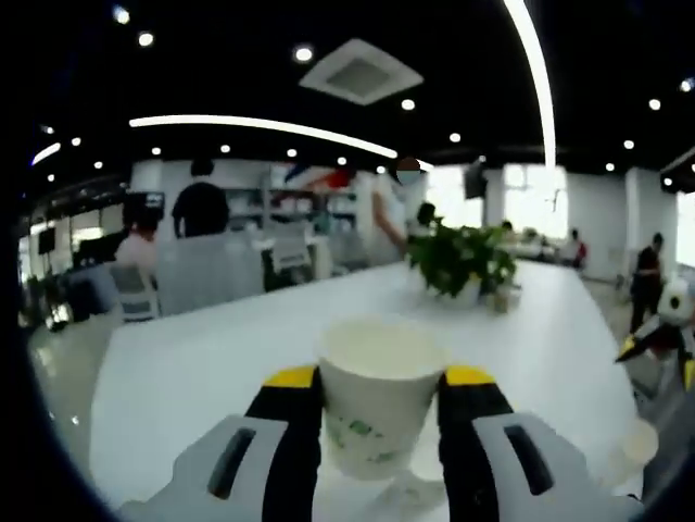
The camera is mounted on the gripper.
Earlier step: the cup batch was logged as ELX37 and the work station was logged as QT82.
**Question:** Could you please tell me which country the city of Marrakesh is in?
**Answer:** Morocco

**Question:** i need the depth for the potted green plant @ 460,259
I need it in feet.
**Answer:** 2.0 feet, roughly.

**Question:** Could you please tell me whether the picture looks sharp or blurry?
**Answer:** The picture looks rather blurry, especially in the background.

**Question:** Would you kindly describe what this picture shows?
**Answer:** A two-jawed gripper holds a pale paper cup over a white table in an open office, with leafy greenery and several people further back.

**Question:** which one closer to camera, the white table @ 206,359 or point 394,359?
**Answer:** Point 394,359, by the look of it.

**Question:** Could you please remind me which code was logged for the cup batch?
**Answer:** The cup batch was logged as ELX37.

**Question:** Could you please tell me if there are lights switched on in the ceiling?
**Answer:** Yes, several ceiling lights are switched on.

